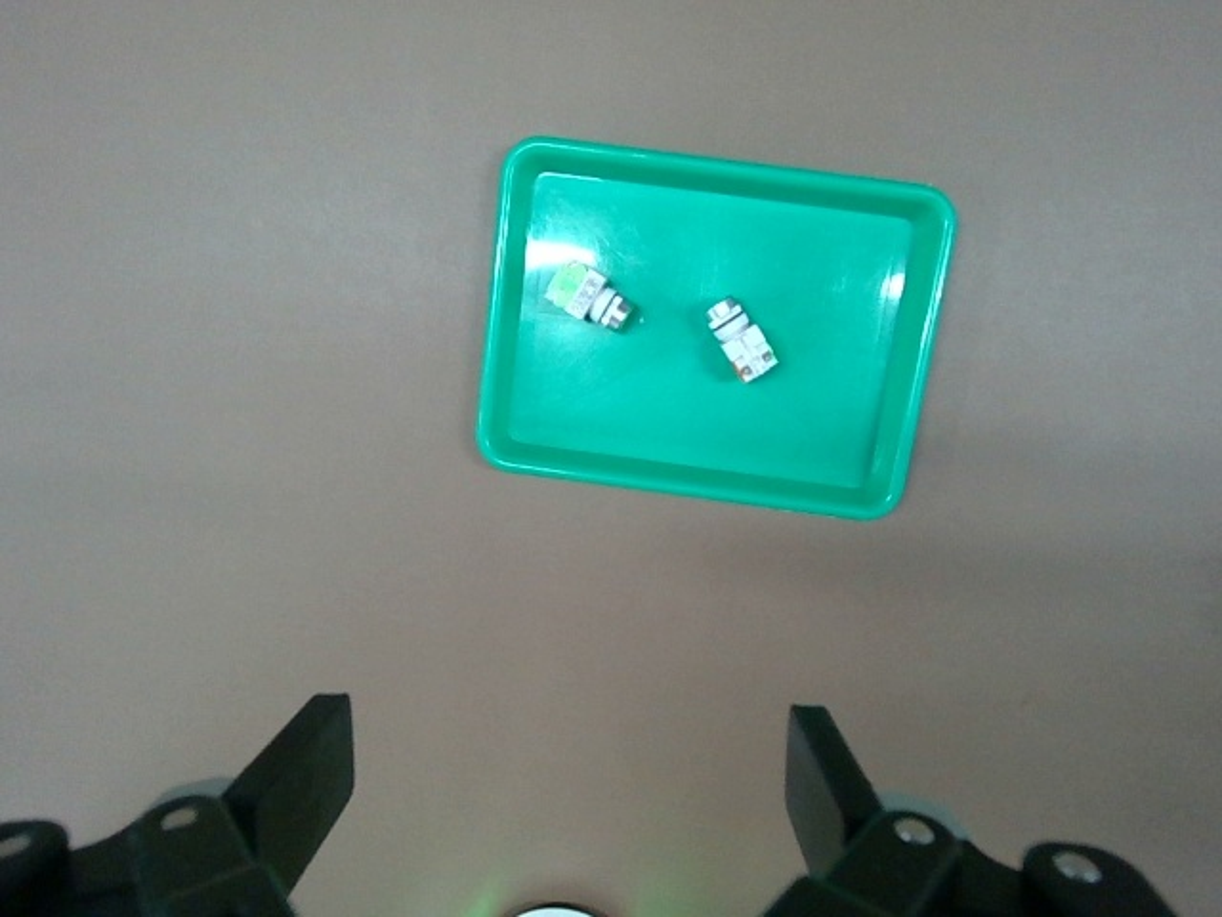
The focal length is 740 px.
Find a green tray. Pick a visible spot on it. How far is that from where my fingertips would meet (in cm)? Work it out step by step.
Where the fingertips would meet: pixel (570, 746), depth ≈ 16.4 cm
Green tray: pixel (707, 493), depth ≈ 58.6 cm
Forward = object depth − fingertip depth = 58.6 − 16.4 = 42.2 cm
Right of the fingertips ≈ 8.2 cm
Down from the fingertips ≈ -4.1 cm
Straight-line distance = √(forward² + right² + down²) = √(42.2² + 8.2² + (-4.1)²) = 43.2 cm
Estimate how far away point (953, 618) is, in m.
0.62
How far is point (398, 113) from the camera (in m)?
0.56
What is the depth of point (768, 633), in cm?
62.9
